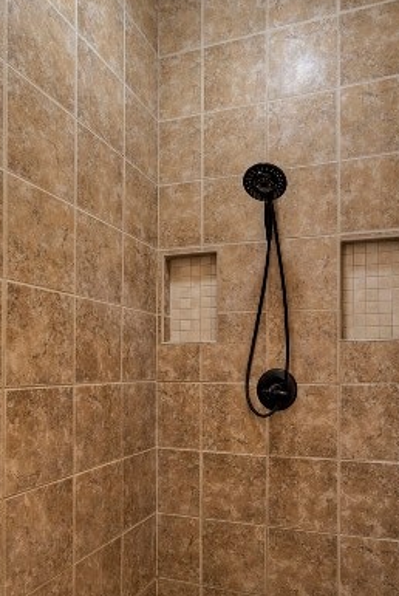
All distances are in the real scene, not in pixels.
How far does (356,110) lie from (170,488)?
1.66m

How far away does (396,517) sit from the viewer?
1.50m

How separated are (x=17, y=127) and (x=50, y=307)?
47 cm

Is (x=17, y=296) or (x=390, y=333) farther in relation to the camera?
(x=390, y=333)

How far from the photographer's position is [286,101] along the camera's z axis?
1.94m

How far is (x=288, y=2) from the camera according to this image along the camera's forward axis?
79.2 inches

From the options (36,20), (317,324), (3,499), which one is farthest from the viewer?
(317,324)

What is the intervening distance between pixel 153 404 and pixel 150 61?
1438 millimetres

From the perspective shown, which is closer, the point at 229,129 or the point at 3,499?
the point at 3,499

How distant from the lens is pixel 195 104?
210 cm

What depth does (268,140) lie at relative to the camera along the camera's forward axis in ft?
6.36

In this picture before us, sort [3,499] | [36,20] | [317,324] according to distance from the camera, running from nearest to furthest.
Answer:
[3,499] < [36,20] < [317,324]

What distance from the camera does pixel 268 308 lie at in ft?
5.99

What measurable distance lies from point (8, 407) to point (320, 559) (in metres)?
1.26

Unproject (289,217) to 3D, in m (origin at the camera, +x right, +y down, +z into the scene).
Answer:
(0.36, -0.29, 1.85)

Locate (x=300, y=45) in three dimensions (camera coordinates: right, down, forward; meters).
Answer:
(0.40, -0.94, 1.96)

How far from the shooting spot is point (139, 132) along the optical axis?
6.54ft

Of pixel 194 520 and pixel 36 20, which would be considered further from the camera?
pixel 194 520

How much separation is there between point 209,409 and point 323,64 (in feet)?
4.63

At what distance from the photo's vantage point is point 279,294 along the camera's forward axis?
71.6 inches

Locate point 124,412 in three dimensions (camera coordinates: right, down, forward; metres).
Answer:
(-0.28, 0.45, 1.69)

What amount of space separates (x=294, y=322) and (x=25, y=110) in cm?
110

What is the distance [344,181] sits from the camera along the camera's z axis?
5.89 ft
